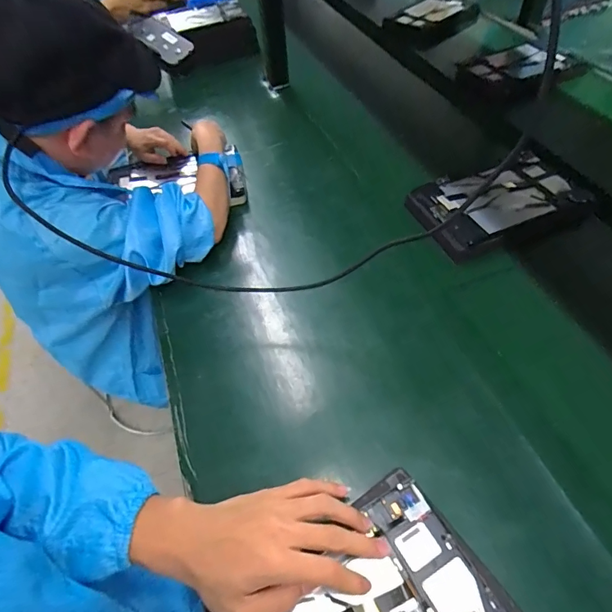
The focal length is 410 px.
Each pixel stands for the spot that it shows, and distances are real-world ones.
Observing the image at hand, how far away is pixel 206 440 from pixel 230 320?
16.2 centimetres

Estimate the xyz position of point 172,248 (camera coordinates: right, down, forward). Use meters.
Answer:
(-0.181, -0.078, 0.556)

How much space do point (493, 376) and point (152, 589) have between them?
46.7cm

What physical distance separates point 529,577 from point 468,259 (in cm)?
38.2

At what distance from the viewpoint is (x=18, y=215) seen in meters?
0.504

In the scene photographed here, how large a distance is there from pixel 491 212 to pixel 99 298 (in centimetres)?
61.8

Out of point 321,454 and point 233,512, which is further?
point 321,454

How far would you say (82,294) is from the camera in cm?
60.8

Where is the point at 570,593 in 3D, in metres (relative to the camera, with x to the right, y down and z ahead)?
(0.227, 0.247, 0.351)

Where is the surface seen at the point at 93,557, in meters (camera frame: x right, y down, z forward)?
(-0.180, 0.213, 0.347)

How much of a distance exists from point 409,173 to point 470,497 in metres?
0.798

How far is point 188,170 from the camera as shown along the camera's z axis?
0.739m

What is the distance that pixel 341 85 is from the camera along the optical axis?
3.171ft

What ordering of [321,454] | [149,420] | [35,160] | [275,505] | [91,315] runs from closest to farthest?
[275,505]
[321,454]
[35,160]
[91,315]
[149,420]

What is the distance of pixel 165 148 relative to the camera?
2.462ft

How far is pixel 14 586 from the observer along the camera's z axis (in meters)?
0.263

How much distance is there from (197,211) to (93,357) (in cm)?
37.0

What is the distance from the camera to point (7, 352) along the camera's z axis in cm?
143.4

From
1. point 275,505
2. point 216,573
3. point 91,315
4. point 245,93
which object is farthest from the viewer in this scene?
point 245,93

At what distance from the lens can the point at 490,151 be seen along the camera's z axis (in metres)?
0.971

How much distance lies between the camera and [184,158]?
29.97 inches

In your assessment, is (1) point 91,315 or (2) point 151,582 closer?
(2) point 151,582

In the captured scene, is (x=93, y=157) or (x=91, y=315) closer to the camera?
(x=93, y=157)
